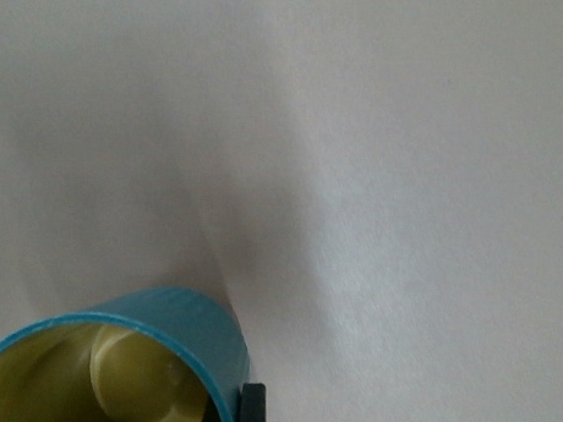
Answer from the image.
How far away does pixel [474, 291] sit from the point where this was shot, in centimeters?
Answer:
22.5 centimeters
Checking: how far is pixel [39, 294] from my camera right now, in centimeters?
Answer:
22.0 centimeters
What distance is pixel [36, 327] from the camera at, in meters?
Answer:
0.124 meters
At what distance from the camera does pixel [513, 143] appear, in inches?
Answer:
8.8 inches
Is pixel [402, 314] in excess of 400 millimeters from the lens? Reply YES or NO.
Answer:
NO
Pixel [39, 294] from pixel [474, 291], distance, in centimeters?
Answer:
20.7 centimeters
